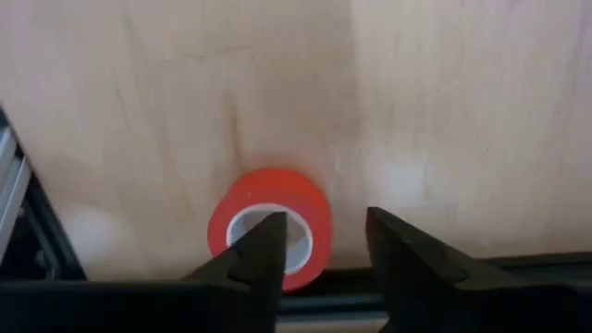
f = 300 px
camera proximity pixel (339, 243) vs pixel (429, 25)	pixel (429, 25)
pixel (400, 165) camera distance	15 cm
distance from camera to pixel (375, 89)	14 cm
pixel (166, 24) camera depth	13 cm
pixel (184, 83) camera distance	14 cm
